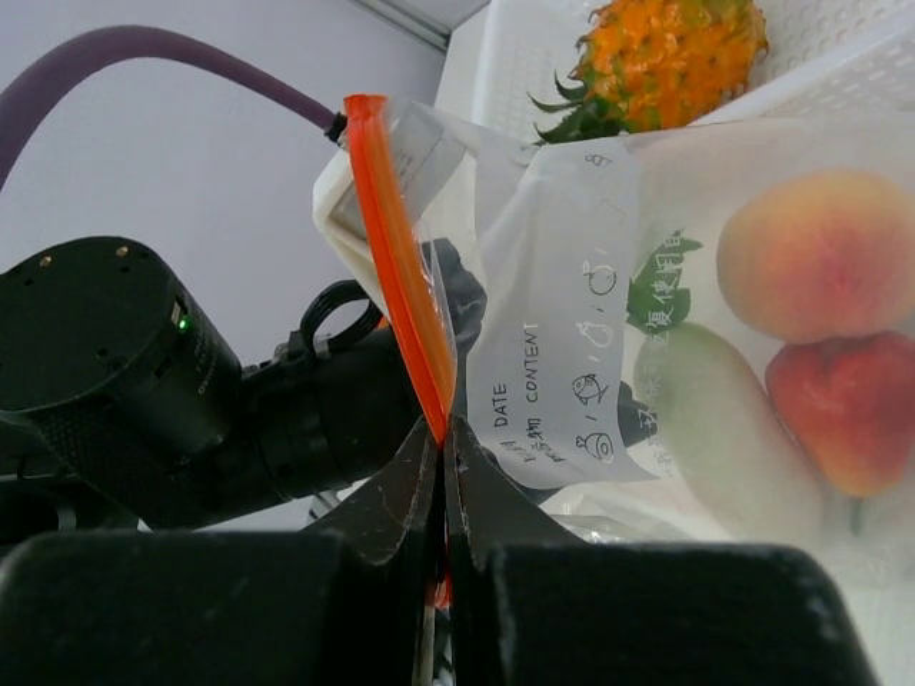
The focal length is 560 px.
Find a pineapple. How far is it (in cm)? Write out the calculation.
Pixel: (662, 63)
Opposite edges: (572, 73), (766, 47)
Size in the image = √((766 − 572)² + (73 − 47)²) = 196 px
Actual size ≈ 11.8 cm
Distance = focal length × actual size ÷ size in the image = 560 × 11.8 ÷ 196 = 33.7 cm
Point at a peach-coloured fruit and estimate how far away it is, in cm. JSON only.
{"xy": [818, 250], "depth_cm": 22.1}
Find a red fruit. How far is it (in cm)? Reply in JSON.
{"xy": [844, 393], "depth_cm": 21.8}
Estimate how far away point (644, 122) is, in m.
0.363
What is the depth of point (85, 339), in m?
0.135
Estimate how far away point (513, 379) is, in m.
0.166
